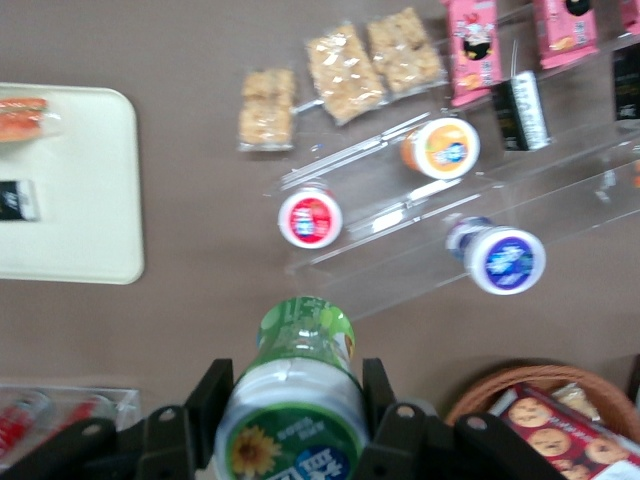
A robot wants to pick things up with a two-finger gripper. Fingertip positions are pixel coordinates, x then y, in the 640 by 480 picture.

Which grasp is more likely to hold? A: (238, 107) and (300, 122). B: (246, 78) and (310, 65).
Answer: A

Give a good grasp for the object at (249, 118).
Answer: [[237, 106], [302, 110]]

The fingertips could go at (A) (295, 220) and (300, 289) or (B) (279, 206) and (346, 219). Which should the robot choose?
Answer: B

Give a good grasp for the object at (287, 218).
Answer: [[275, 205], [349, 226]]

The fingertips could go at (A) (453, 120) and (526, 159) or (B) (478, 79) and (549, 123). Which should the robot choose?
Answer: B

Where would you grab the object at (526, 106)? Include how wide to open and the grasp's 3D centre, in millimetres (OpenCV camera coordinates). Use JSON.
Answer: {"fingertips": [[503, 71], [533, 153]], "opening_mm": 90, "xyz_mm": [201, -132, 396]}

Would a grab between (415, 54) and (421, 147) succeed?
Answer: No

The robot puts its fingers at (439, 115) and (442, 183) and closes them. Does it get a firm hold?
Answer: Yes

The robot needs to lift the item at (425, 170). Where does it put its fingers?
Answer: [[437, 110], [437, 188]]

